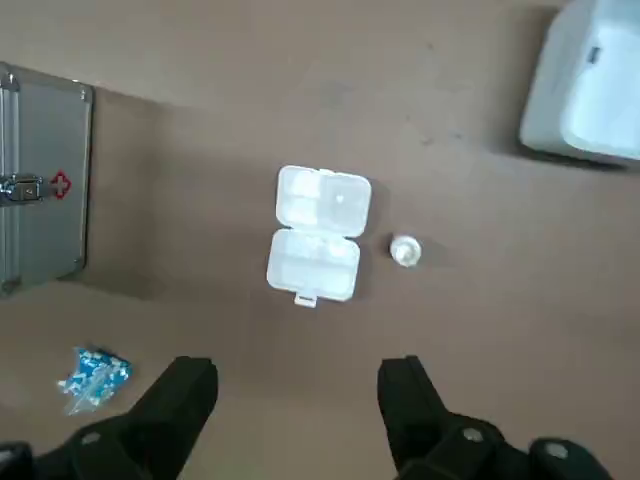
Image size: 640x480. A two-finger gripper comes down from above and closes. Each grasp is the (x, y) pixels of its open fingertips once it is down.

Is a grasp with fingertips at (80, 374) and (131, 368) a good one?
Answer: No

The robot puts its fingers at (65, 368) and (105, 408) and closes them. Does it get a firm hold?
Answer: Yes

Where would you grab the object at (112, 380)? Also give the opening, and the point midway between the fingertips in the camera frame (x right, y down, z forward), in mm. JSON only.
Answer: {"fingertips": [[72, 363], [116, 403]], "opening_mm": 88, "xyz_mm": [-343, 209, 576]}

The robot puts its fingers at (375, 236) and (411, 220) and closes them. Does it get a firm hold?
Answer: No

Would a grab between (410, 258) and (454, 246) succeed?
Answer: No

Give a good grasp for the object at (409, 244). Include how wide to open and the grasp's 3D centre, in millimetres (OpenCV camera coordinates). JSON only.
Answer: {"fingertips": [[383, 253], [426, 240]], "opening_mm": 52, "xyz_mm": [97, 4, 460]}

